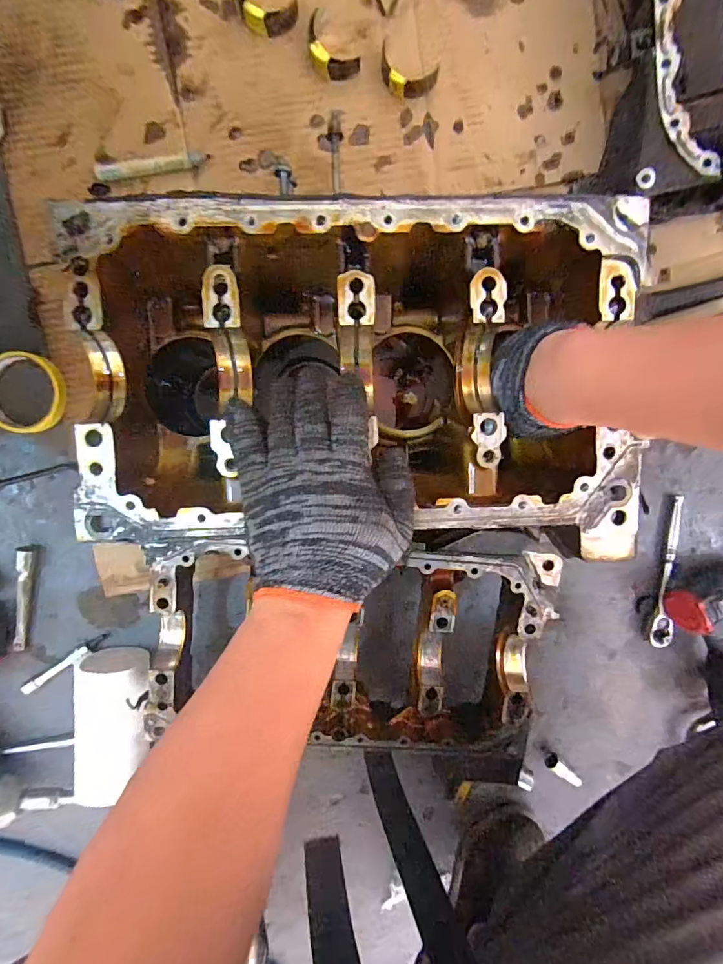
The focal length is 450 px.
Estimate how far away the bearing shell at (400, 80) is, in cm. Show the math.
Endpoints: (380, 58), (436, 83)
True size ≈ 6.6 cm
Size in pixels = √((436 − 380)² + (83 − 58)²) = 61 px
Distance = focal length × true size / size in pixels = 450 × 6.6 / 61 = 48.7 cm
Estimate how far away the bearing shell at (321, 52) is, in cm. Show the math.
Endpoints: (310, 18), (358, 74)
True size ≈ 7.9 cm
Size in pixels = √((358 − 310)² + (74 − 18)²) = 74 px
Distance = focal length × true size / size in pixels = 450 × 7.9 / 74 = 48.0 cm
